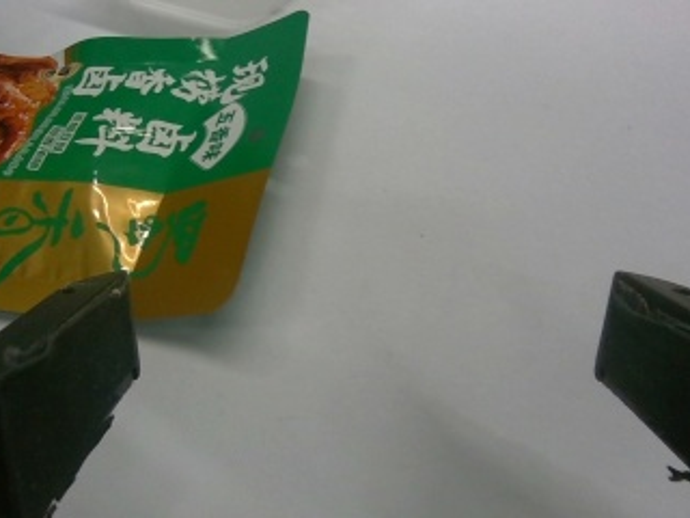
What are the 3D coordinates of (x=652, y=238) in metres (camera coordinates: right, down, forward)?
(0.110, -0.007, 0.172)

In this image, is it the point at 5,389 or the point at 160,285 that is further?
the point at 160,285

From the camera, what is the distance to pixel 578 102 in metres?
0.219

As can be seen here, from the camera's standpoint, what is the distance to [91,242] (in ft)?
0.586

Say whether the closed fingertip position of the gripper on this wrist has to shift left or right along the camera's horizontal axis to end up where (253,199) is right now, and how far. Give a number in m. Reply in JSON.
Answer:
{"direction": "left", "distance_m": 0.036}

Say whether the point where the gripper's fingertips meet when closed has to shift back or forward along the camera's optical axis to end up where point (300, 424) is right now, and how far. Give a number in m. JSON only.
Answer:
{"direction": "forward", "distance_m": 0.030}

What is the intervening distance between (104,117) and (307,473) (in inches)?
7.09

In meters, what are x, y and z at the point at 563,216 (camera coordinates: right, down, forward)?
(0.083, -0.016, 0.181)

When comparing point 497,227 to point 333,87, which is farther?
point 333,87

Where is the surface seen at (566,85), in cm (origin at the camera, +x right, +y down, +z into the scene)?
(10.5, -8.3, 22.7)

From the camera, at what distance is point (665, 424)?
75mm

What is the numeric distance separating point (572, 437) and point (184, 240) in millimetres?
139

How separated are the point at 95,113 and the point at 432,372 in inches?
7.45

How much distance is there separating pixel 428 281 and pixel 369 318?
0.025 meters

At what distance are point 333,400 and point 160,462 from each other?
5.5 cm

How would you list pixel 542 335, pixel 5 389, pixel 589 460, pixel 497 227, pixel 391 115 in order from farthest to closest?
pixel 391 115, pixel 497 227, pixel 542 335, pixel 589 460, pixel 5 389

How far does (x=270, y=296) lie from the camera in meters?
0.170

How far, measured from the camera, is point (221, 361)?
0.157 meters

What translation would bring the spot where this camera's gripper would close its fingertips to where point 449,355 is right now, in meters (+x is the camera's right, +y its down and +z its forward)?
(0.030, 0.024, 0.040)

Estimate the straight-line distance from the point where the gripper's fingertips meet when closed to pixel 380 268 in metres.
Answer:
0.062

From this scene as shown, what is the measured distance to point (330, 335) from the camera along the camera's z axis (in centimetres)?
16.0

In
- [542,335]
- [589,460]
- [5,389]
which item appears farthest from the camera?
[542,335]

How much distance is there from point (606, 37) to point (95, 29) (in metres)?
0.307

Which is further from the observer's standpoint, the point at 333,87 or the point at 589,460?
the point at 333,87

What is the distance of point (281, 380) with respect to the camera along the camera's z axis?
0.496 feet

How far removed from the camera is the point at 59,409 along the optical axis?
0.064 metres

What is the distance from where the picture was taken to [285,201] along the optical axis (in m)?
0.197
